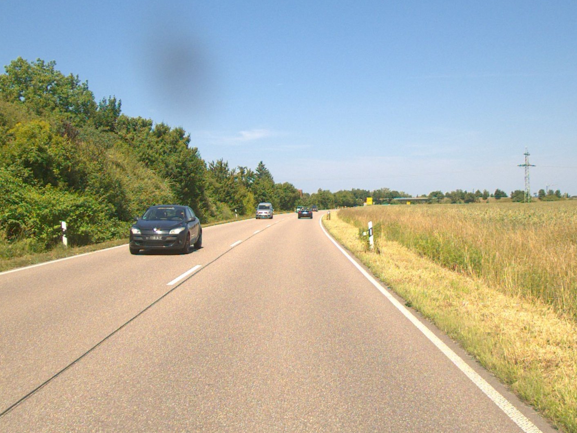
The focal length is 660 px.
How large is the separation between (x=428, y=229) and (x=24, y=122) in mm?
20541

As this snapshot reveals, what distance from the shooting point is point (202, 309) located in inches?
379

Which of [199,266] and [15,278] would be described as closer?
[15,278]

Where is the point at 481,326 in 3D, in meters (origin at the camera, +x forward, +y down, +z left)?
(7.90, 1.26, -2.32)

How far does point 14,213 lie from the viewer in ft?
77.0

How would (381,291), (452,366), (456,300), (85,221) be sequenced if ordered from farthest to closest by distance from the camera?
(85,221)
(381,291)
(456,300)
(452,366)

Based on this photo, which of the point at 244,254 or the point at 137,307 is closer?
the point at 137,307

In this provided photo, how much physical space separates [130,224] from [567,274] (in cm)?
3003

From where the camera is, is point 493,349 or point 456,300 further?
point 456,300

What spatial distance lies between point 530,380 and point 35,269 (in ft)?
41.0

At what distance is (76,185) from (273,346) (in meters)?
26.7

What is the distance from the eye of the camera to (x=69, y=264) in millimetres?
16704

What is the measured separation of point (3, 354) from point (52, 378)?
1201 millimetres

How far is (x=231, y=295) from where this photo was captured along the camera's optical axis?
36.5ft

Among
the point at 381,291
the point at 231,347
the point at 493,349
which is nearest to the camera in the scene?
the point at 493,349

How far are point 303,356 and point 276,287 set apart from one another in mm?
5464

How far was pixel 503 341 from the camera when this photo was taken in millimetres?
6916

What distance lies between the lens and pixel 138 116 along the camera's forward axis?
54.3 meters

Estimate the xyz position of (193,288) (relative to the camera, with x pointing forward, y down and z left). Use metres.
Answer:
(11.96, 1.24, 1.71)

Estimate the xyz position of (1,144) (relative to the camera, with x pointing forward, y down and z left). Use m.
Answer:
(27.17, -2.82, 11.74)

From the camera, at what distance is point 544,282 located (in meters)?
10.8

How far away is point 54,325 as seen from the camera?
838 cm

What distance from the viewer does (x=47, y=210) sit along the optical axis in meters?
23.4
